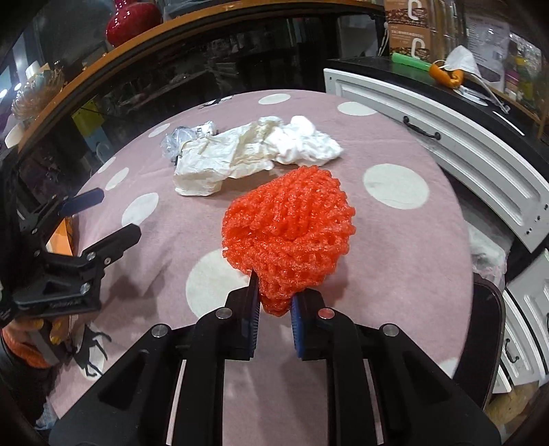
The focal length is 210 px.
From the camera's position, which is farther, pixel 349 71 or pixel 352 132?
pixel 349 71

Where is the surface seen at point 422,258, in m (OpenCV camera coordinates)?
(0.115, 0.028, 0.134)

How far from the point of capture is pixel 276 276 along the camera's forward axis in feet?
0.301

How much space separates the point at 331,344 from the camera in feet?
0.202

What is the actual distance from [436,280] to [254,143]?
0.672ft

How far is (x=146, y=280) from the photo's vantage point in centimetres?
17.3

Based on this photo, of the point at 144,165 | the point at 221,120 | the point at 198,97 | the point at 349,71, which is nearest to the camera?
the point at 144,165

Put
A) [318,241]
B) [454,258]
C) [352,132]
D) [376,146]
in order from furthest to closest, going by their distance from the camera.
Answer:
[352,132]
[376,146]
[454,258]
[318,241]

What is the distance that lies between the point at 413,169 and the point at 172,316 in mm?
277

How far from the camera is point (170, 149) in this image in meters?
0.273

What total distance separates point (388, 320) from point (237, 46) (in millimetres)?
2122

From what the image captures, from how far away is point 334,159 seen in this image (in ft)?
0.695

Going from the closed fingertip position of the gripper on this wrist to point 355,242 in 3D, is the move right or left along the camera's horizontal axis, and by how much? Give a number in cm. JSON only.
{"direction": "right", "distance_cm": 6.1}

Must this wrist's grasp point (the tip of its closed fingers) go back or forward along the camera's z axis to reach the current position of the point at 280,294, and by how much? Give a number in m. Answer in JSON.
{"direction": "back", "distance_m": 0.037}

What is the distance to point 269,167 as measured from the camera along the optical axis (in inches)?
7.86

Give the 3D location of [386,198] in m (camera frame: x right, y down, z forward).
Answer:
(0.104, -0.022, 0.178)

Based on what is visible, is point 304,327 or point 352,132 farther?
point 352,132

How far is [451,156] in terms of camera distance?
0.335 meters

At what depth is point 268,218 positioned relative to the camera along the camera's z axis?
0.104 m

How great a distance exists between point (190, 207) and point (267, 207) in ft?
0.494

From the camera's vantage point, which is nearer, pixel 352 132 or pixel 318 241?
pixel 318 241

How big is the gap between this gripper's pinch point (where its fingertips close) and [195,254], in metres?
0.092

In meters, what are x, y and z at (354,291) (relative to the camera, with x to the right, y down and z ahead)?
(0.054, 0.048, 0.133)

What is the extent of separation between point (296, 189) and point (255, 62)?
4.416ft

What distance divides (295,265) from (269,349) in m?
0.073

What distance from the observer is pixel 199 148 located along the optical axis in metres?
0.212

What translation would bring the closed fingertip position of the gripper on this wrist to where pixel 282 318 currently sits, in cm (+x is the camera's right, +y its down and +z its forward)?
(0.3, 2.9, 0.3)
